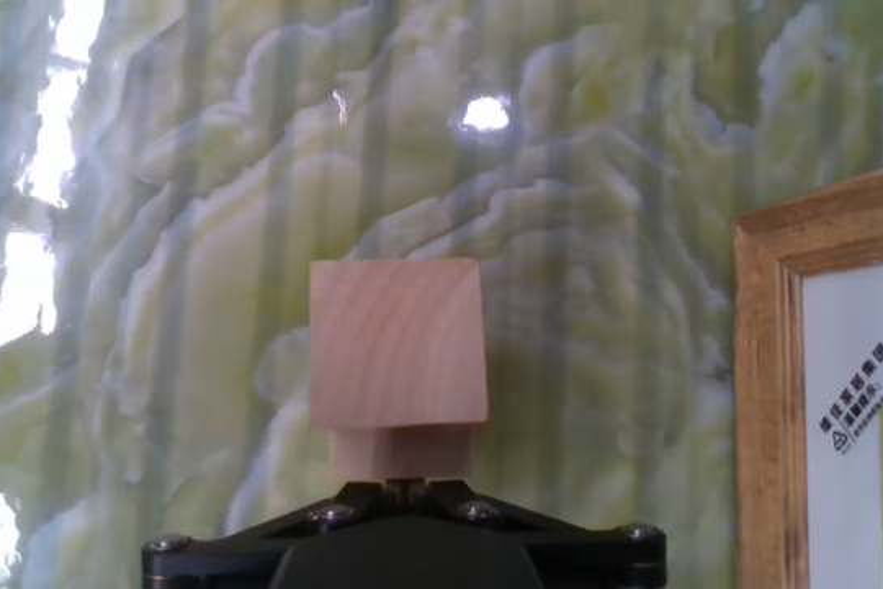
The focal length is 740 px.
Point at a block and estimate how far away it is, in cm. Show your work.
Location: (399, 377)
Edges: (311, 346), (483, 343)
Apparent size = √((483 - 311)² + (346 - 343)²) = 172 px
Real size ≈ 3.8 cm
Depth = focal length · real size / apparent size = 740 · 3.8 / 172 = 16.3 cm
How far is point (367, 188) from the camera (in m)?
0.316
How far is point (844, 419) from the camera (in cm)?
26.1
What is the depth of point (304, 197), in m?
0.315
